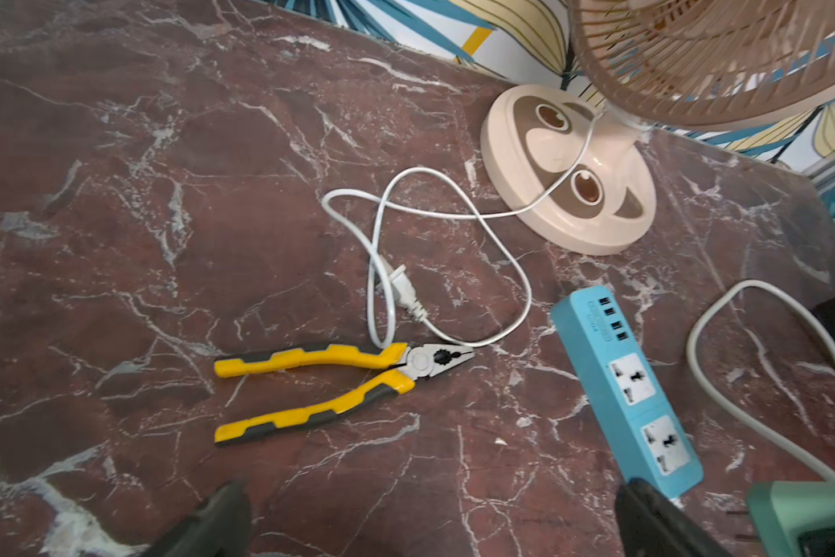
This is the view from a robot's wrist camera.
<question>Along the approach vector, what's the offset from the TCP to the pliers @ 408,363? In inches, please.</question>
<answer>It's 6.1 in.</answer>
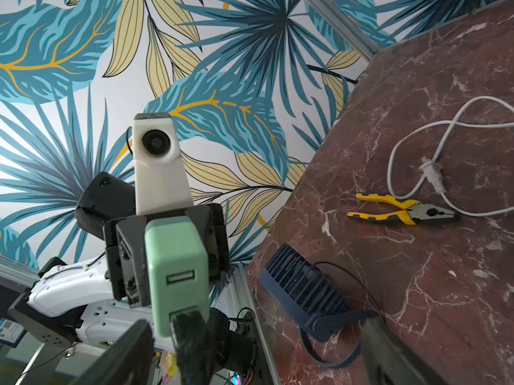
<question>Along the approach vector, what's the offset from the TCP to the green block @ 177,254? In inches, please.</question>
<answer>It's 0.9 in.</answer>
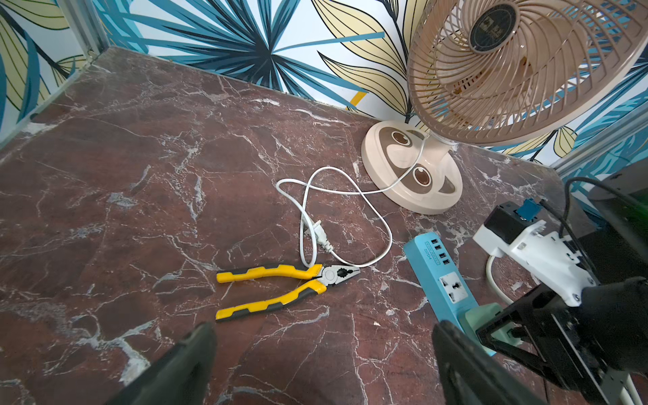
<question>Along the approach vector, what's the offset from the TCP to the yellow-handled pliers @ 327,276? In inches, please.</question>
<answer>It's 6.1 in.</answer>
